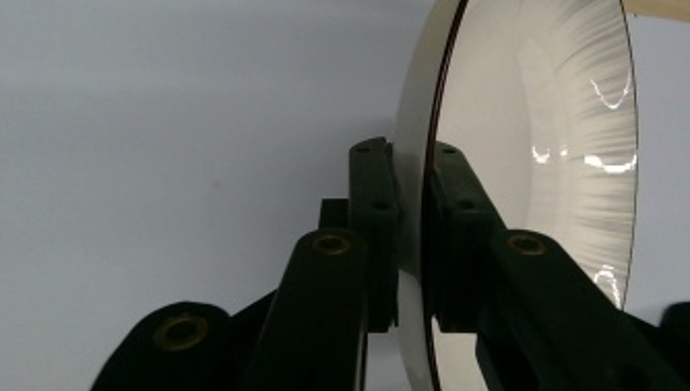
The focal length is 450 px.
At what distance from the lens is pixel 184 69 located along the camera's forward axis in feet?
0.64

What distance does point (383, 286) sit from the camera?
3.26 inches

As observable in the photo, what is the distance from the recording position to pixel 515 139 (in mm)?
172

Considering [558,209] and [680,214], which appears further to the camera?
[680,214]

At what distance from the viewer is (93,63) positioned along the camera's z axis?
0.18 meters

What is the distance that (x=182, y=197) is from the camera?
187mm

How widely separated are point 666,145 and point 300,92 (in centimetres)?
25.3

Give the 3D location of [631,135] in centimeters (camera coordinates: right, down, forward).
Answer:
(12.1, -2.5, 18.0)

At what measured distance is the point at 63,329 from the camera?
0.17 meters

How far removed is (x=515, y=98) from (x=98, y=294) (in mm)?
174

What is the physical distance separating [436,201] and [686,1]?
0.43 meters

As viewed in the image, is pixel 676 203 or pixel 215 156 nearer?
pixel 215 156

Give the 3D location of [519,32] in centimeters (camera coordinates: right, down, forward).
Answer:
(6.5, -6.1, 16.1)

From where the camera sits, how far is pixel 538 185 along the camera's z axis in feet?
0.59

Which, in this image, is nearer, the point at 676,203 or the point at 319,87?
the point at 319,87

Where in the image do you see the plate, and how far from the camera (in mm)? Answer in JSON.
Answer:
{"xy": [542, 137], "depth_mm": 177}

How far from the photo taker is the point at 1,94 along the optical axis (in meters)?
0.17
